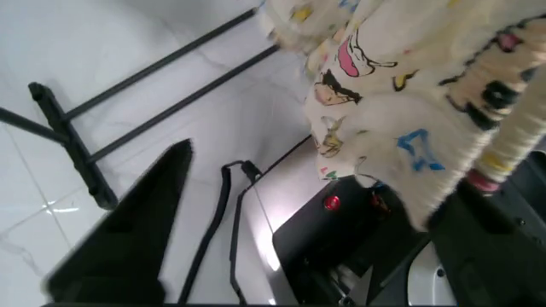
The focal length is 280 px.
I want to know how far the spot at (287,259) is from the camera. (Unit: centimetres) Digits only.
48.1
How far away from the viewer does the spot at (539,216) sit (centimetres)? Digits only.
28.5
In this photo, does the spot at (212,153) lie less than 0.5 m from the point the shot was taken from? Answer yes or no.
No.
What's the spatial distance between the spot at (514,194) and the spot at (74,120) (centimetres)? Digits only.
92.1
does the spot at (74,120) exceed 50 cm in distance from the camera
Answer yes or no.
Yes.
